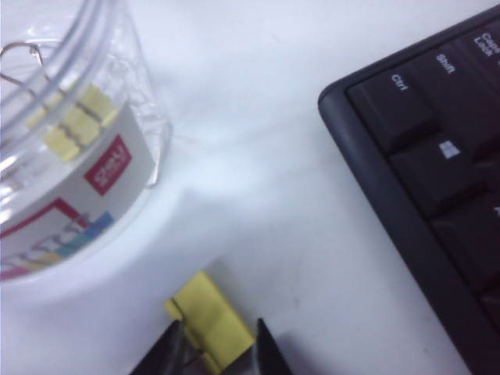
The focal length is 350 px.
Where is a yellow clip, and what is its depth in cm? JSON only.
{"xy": [216, 331], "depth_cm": 10.0}
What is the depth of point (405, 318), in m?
0.112
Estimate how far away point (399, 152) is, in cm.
11.2
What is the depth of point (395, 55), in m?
0.128
